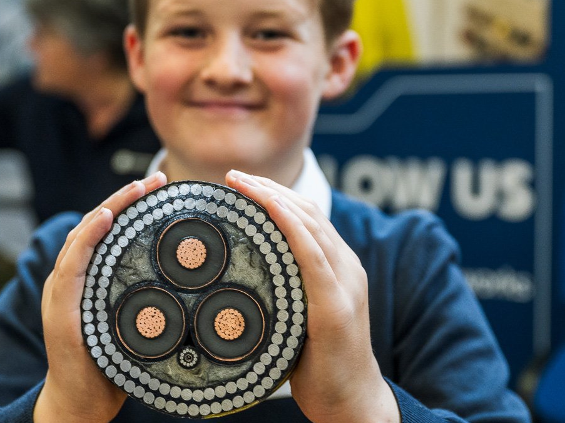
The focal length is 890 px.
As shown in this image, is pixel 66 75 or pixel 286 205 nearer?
pixel 286 205

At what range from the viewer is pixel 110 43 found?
7.94 feet

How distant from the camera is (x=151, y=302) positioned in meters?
0.62

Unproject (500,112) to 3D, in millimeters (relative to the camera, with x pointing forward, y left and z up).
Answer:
(2398, -577, 264)

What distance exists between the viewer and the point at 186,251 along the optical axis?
0.62 metres

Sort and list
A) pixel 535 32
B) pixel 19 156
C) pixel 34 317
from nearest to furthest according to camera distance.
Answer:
pixel 34 317 → pixel 535 32 → pixel 19 156

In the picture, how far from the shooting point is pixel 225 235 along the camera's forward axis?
0.62 metres

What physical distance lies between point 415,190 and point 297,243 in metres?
1.92

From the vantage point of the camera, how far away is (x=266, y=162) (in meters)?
0.96

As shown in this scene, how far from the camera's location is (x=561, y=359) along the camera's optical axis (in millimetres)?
1982

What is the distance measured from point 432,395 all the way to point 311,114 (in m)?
0.32

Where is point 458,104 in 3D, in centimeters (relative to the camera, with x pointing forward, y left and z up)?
(244, -48, 29)

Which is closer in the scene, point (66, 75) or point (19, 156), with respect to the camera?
point (66, 75)

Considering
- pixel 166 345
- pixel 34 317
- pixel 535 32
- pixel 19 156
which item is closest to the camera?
pixel 166 345

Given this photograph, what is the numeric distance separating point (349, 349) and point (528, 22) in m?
1.92

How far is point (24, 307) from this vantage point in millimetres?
907

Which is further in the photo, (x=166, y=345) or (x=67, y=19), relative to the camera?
(x=67, y=19)

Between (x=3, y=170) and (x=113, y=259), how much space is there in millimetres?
2920

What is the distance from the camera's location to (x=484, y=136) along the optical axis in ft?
7.93

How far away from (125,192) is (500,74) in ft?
6.33

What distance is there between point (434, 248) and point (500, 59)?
1604mm

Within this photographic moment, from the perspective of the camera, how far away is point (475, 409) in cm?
83

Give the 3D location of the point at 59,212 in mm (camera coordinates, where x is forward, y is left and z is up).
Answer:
(2439, 615, -2)
